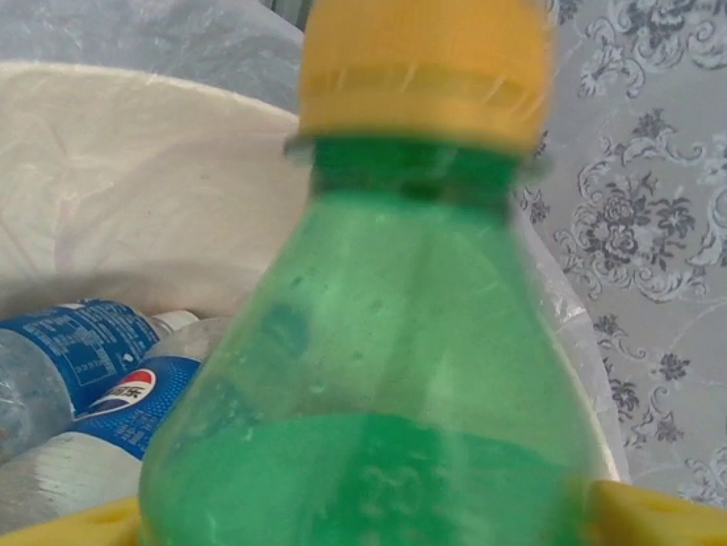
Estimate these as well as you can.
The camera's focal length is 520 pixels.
**Question:** If the image were spun a whole turn in its own plane, would the blue label seen at (126, 417) lie to the right or left of the orange cap seen at (456, 71)?
**Answer:** Left.

**Question:** If someone viewed this photo upside down, would the blue label seen at (126, 417) look lower than the orange cap seen at (456, 71) to them?
**Answer:** No.

**Question:** Would a student be correct in claiming the camera is closer to the blue label seen at (126, 417) than to the orange cap seen at (456, 71)?
**Answer:** No.

**Question:** Cutting a taut straight cable from the camera to each object, which object, the green bottle seen at (368, 466) or the blue label seen at (126, 417), gets the longer cable?
**Answer:** The blue label.

**Question:** Trimming the picture from its left side, which would disappear sooner: the green bottle seen at (368, 466) or the blue label seen at (126, 417)?
**Answer:** The blue label.

